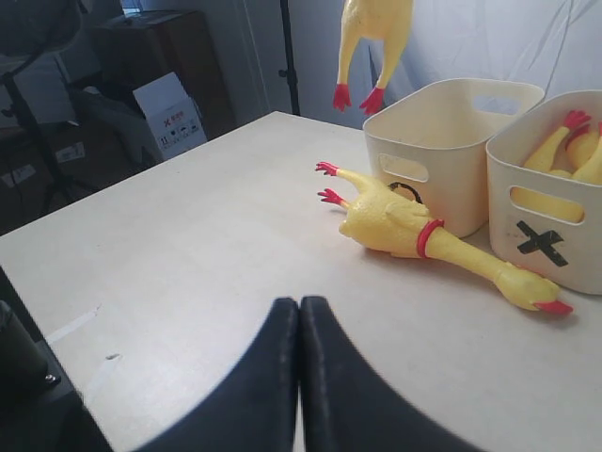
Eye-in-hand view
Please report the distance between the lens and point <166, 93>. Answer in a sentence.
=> I'd estimate 178.0 centimeters.
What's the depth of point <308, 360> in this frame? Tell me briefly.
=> Roughly 8.9 centimeters.
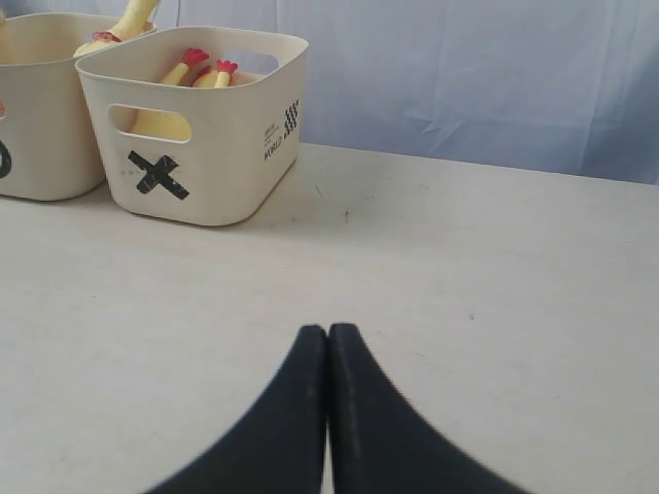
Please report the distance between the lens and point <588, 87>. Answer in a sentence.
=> I'd estimate 67.9 centimeters.
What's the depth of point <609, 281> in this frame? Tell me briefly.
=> Roughly 45.0 centimeters.
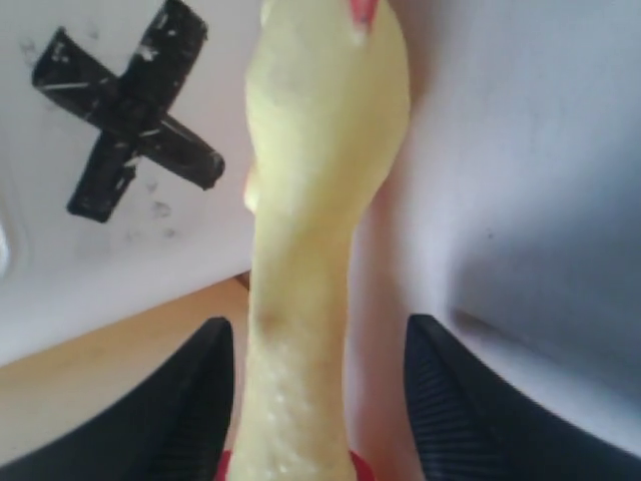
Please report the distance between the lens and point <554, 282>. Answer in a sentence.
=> I'd estimate 9.9 centimeters.
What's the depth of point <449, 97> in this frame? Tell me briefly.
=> Roughly 11.1 centimeters.
